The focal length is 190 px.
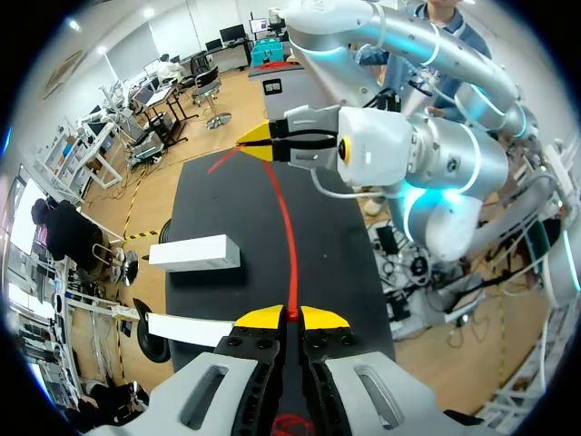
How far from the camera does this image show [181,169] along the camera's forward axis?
189.8cm

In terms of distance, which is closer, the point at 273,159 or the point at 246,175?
the point at 273,159

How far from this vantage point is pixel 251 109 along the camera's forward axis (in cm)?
229.0

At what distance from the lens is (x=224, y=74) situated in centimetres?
327.8

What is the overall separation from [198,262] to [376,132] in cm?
49.7

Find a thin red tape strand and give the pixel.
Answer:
(291, 251)

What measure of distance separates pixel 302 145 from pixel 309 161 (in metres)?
0.02

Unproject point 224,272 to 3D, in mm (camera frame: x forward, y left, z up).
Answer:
(544, 212, -146)

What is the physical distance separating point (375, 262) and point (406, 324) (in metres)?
0.83

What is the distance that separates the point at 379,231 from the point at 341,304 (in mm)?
920

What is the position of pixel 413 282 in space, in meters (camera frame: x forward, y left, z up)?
(1.049, -0.778, -0.382)

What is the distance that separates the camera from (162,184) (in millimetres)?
1830

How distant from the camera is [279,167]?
2.301ft

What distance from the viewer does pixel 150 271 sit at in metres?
1.39

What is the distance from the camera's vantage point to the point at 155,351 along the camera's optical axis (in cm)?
63.1

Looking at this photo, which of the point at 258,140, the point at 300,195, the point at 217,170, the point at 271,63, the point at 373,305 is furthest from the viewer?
the point at 271,63

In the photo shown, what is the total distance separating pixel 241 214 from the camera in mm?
626

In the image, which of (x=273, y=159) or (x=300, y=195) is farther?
(x=300, y=195)
